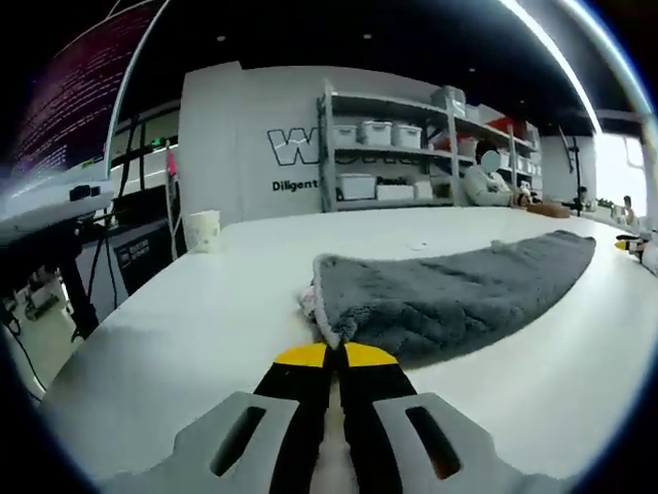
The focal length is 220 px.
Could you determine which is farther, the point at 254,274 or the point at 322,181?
the point at 322,181

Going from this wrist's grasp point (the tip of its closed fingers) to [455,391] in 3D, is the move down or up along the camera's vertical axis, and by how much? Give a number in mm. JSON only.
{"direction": "down", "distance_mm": 33}

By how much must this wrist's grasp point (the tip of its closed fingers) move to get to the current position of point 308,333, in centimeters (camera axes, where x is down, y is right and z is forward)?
(1.3, -1.5, 2.5)

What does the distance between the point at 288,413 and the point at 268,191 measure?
100.92 inches

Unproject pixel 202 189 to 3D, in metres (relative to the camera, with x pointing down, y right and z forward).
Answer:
(-0.637, -1.476, 2.077)

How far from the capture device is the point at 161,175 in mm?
2391

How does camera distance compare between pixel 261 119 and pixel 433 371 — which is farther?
pixel 261 119

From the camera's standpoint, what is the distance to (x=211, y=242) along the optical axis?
412 mm

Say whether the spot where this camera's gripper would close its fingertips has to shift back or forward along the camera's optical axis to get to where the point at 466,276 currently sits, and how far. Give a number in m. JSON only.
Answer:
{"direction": "forward", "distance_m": 0.042}

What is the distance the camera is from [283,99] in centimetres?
216.3

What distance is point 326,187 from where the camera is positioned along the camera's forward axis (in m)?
2.460

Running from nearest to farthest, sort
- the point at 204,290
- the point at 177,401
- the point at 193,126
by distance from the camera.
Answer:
the point at 177,401 → the point at 204,290 → the point at 193,126

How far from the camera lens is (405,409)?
0.063m

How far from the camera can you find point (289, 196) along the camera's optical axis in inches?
98.22

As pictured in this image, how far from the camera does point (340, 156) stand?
2.498 metres

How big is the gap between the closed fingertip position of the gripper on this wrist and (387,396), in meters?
0.063

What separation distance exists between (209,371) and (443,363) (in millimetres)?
157

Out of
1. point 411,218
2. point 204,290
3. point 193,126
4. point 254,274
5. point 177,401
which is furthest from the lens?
point 193,126

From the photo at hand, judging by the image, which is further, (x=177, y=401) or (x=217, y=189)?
(x=217, y=189)

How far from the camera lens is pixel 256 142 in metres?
2.220

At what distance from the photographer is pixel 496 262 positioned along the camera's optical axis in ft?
0.617

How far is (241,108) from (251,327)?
2.685 m

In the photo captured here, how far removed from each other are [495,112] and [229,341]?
527.2 cm

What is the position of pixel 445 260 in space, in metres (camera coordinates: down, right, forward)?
(0.018, 0.140, 0.247)

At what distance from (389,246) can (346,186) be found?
1936mm

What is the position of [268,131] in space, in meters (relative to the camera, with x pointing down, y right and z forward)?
(-1.352, -0.756, 2.228)

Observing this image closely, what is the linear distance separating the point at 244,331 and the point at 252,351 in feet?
0.092
